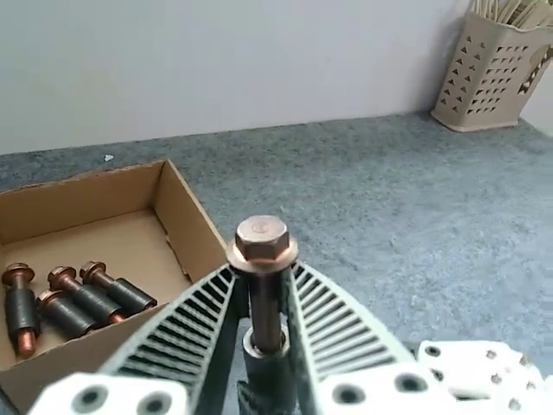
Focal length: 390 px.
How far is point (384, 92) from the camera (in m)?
0.575
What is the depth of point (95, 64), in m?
0.399
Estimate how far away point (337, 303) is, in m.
0.101
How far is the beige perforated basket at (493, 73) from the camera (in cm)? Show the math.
Physical span ~ 14.9 cm
Opposite edges: (475, 129), (512, 27)
Apparent span = sqrt((512 - 475)**2 + (129 - 27)**2) = 109 px
Depth = focal length * physical span / apparent span = 390 * 14.9 / 109 = 53.3 cm
